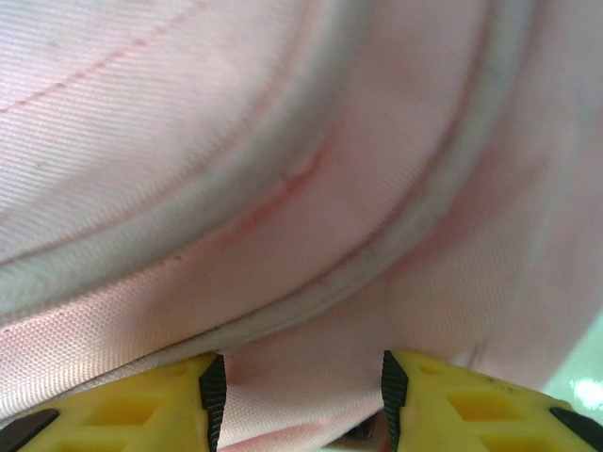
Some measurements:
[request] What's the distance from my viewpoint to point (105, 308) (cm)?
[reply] 8.0 centimeters
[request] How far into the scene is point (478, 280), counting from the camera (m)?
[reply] 0.094 meters
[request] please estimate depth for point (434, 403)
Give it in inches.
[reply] 2.5 inches
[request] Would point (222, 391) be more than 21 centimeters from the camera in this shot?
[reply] nope
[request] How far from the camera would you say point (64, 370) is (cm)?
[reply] 8.1 centimeters
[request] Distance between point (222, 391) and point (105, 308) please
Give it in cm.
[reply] 3.5 centimeters
